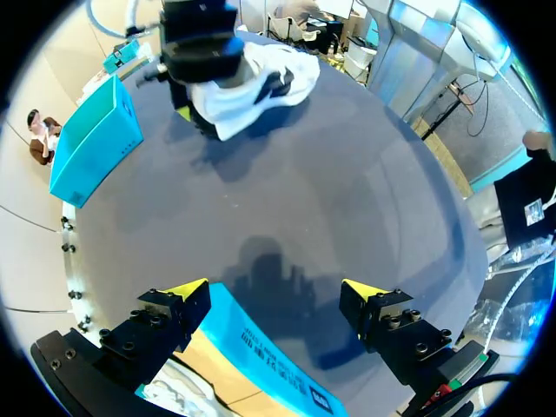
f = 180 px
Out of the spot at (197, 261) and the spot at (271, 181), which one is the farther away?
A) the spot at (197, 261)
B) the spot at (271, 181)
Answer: B
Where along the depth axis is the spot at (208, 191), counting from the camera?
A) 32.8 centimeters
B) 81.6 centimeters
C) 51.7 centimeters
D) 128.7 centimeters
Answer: A
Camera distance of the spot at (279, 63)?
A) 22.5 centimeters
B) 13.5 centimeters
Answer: A
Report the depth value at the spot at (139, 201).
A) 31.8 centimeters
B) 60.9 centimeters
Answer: A
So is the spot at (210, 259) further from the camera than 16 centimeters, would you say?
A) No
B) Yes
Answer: B
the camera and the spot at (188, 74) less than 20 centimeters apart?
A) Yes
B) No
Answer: A
